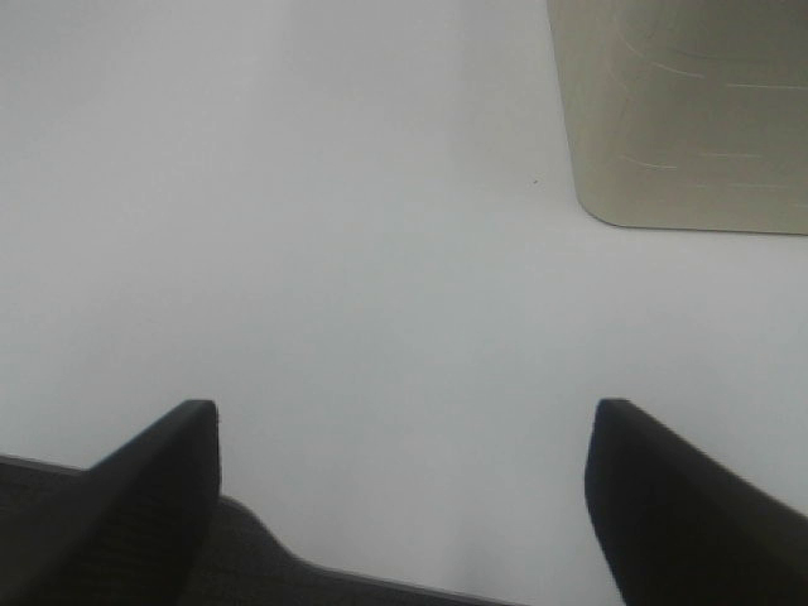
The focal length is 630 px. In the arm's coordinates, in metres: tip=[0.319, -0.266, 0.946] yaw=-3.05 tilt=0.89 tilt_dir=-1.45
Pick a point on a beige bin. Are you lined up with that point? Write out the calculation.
Beige bin: at (688, 120)
Spot straight below the gripper: (409, 568)
Gap right in the picture ≈ 0.153 m
Gap up in the picture ≈ 0.211 m
Picture right, in the arm's axes = (cos(yaw), sin(yaw)) = (cos(-3.05), sin(-3.05)) = (-0.996, -0.091)
Picture up, in the arm's axes = (-sin(yaw), cos(yaw)) = (0.091, -0.996)
Move = gap right × picture right + gap up × picture up = 0.153 × (-0.996, -0.091) + 0.211 × (0.091, -0.996) = (-0.133, -0.224) m
Goal = tip + move = (0.319, -0.266) + (-0.133, -0.224) = (0.186, -0.490) m
Length of the move = √((-0.133)² + (-0.224)²) = 0.261 m
Lined up (within 0.02 m)? 0.261 ≥ 0.02, so no
